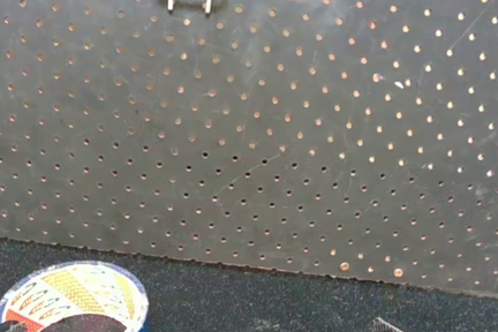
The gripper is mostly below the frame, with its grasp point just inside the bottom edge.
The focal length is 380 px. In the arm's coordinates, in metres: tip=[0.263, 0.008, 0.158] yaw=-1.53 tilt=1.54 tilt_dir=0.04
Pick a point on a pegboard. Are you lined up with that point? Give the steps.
Pegboard: at (312, 136)
Going straight down, the gripper lands: below the image
Gap right in the image ≈ 0.092 m
Gap up in the image ≈ 0.235 m
Image right, in the arm's axes = (cos(yaw), sin(yaw)) = (cos(-1.53), sin(-1.53)) = (0.041, -0.999)
Image up, in the arm's axes = (-sin(yaw), cos(yaw)) = (0.999, 0.041)
Move = gap right × image right + gap up × image up = 0.092 × (0.041, -0.999) + 0.235 × (0.999, 0.041) = (0.239, -0.082) m
Target = tip + move = (0.263, 0.008) + (0.239, -0.082) = (0.502, -0.074) m
Distance to move = √(0.239² + (-0.082)²) = 0.253 m
Lined up (within 0.02 m)? 0.253 ≥ 0.02, so no
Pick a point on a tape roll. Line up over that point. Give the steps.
Tape roll: at (80, 300)
Going straight down, the gripper lands: below the image
Gap right in the image ≈ -0.079 m
Gap up in the image ≈ 0.137 m
Image right, in the arm's axes = (cos(yaw), sin(yaw)) = (cos(-1.53), sin(-1.53)) = (0.041, -0.999)
Image up, in the arm's axes = (-sin(yaw), cos(yaw)) = (0.999, 0.041)
Move = gap right × image right + gap up × image up = -0.079 × (0.041, -0.999) + 0.137 × (0.999, 0.041) = (0.134, 0.085) m
Target = tip + move = (0.263, 0.008) + (0.134, 0.085) = (0.397, 0.093) m
Distance to move = √(0.134² + 0.085²) = 0.159 m
Lined up already (within 0.02 m)? 0.159 ≥ 0.02, so no
